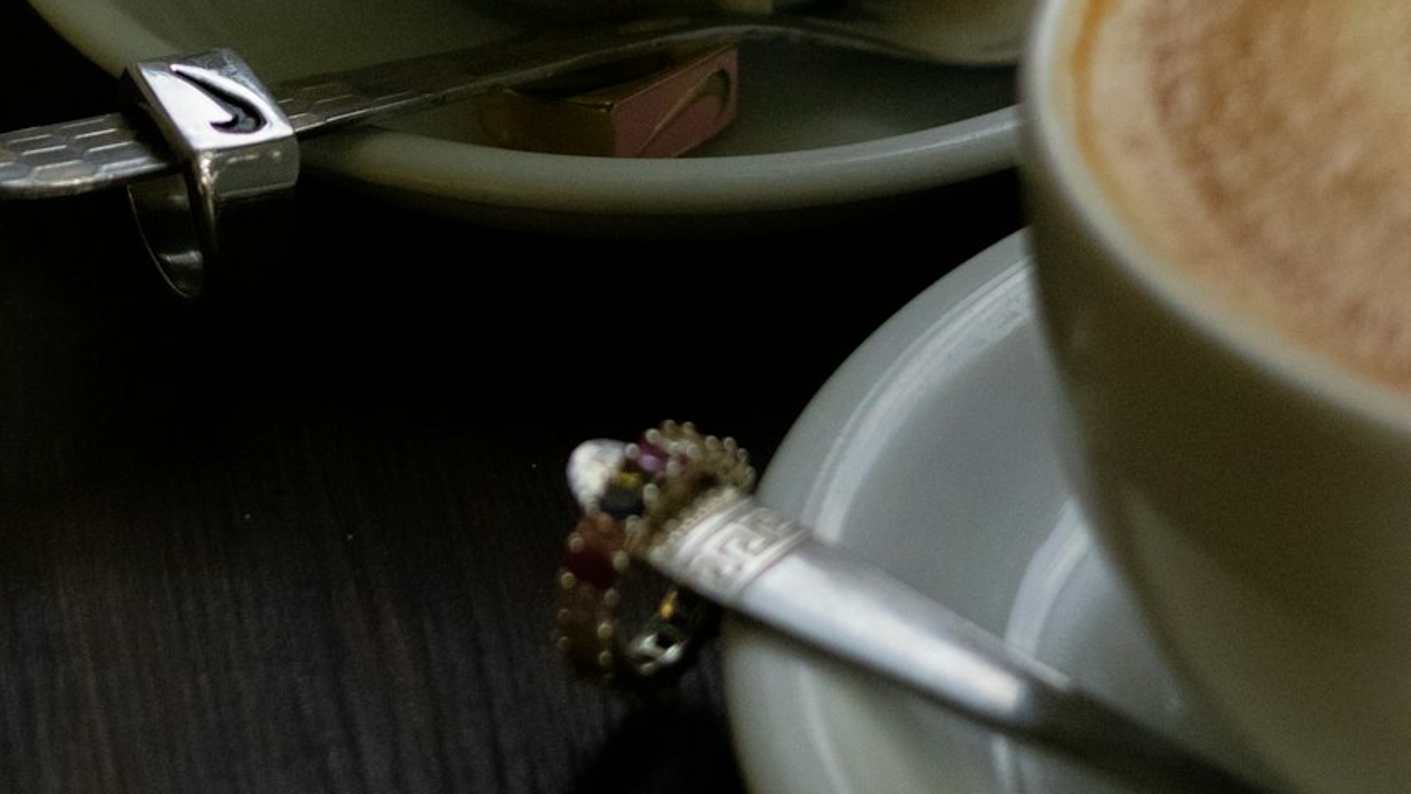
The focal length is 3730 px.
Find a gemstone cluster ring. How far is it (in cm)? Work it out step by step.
Location: (619, 544)
Endpoints: (610, 686), (664, 422)
Span in the image = √((664 − 610)² + (686 − 422)²) = 269 px
True span ≈ 2.4 cm
Depth = focal length × true span ÷ span in the image = 3730 × 2.4 ÷ 269 = 33.3 cm
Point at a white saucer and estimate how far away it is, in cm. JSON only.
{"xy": [391, 2], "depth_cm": 42.9}
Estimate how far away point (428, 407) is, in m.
0.37
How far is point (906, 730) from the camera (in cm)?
31.6
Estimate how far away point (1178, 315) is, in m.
0.29
